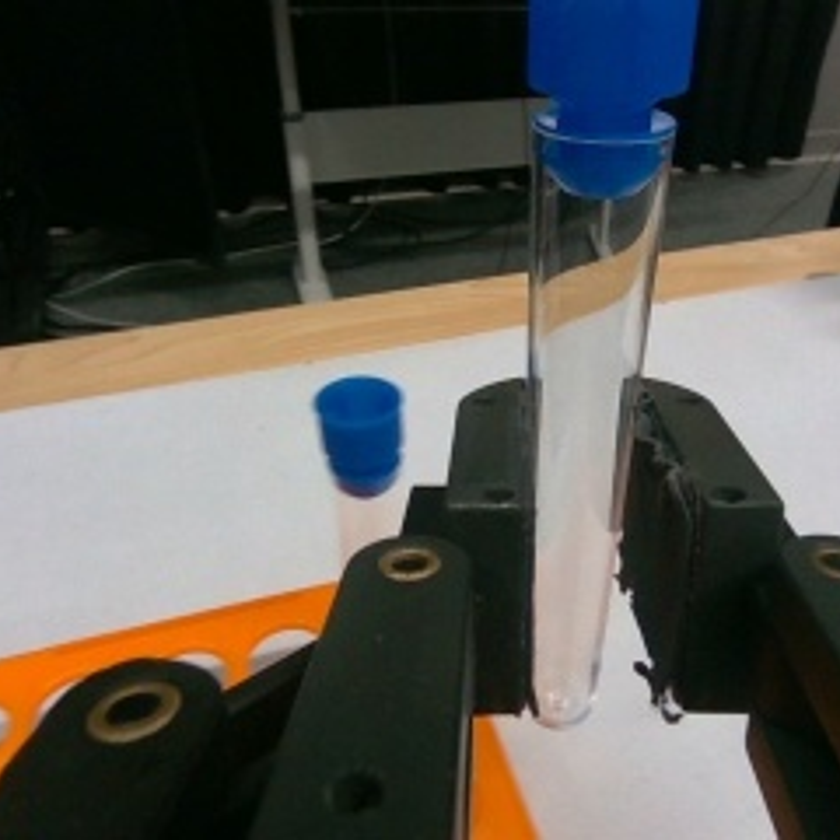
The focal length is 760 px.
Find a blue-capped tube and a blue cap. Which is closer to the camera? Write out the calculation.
Blue-capped tube: pixel (607, 43), depth ≈ 5.1 cm
Blue cap: pixel (362, 400), depth ≈ 14.2 cm
Comparison: 5.1 < 14.2
Closer: blue-capped tube
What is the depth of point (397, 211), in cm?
213.5
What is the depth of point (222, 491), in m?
0.29
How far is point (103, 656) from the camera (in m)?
0.18
